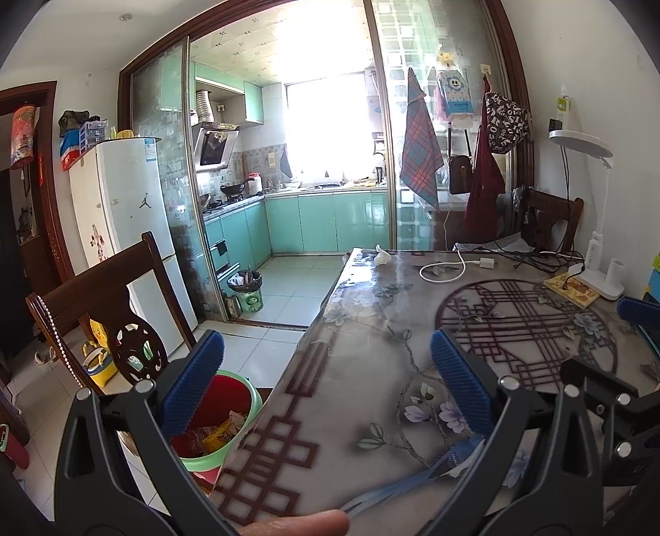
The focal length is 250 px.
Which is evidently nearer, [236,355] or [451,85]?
[451,85]

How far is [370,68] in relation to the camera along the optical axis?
2532 mm

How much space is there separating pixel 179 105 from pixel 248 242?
159.3 centimetres

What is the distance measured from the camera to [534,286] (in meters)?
0.50

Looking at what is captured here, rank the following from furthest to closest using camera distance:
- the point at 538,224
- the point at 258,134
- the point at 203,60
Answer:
the point at 258,134
the point at 203,60
the point at 538,224

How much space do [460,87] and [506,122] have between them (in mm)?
270

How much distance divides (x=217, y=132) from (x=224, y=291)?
67.15 inches

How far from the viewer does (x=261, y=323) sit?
5.873ft

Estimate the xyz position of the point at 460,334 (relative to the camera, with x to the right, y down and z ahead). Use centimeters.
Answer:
(23.9, 13.7, 40.3)

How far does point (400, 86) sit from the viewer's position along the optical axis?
40.02 inches

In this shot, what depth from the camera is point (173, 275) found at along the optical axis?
1543mm

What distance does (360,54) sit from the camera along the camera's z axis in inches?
84.28

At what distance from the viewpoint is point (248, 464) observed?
8.43 inches

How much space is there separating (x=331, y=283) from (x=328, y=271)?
271 millimetres

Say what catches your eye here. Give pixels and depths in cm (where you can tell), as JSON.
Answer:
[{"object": "crumpled white tissue", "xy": [382, 255], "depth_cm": 72.5}, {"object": "patterned table", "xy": [371, 330], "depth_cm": 45.4}, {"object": "red liner", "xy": [225, 416], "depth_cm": 49.9}, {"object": "yellow book", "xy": [571, 290]}, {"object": "white desk lamp", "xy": [594, 272]}]

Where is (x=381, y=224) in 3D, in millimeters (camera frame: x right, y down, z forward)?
(572, -378, 2706)

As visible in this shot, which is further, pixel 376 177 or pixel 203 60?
pixel 376 177

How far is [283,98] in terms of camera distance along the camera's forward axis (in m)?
2.90
